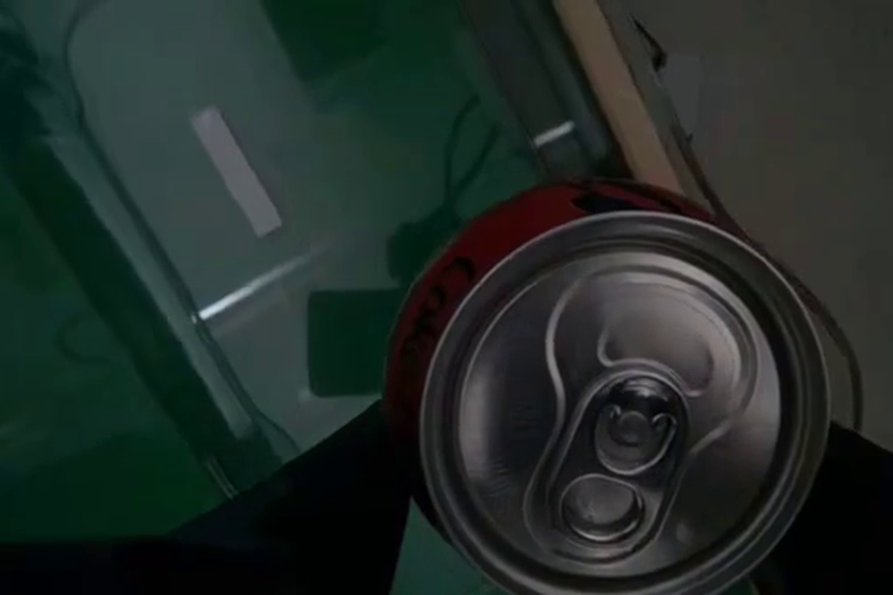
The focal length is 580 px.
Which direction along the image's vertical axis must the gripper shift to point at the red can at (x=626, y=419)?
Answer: up
